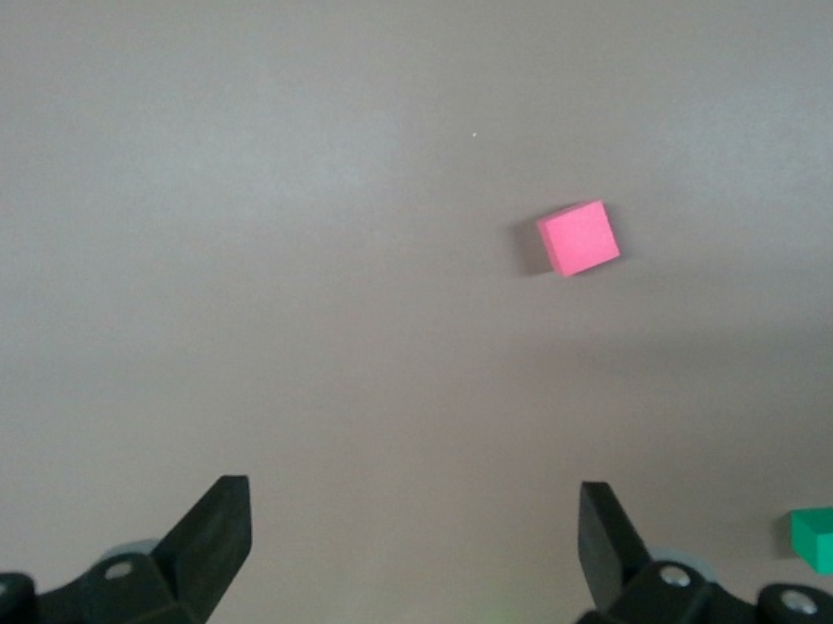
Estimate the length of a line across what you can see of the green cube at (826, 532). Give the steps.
Real size ≈ 6.9 cm
Endpoints: (825, 509), (830, 574)
Apparent size = √((830 - 825)² + (574 - 509)²) = 65 px
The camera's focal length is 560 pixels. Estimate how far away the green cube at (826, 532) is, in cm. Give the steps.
Distance from the camera = focal length × real size / apparent size = 560 × 6.9 / 65 = 59.4 cm
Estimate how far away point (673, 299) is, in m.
0.62
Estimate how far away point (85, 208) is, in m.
0.62
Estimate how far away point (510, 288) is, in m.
0.62
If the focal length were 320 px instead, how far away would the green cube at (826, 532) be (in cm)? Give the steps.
Distance from the camera = focal length × real size / apparent size = 320 × 6.9 / 65 = 34.0 cm
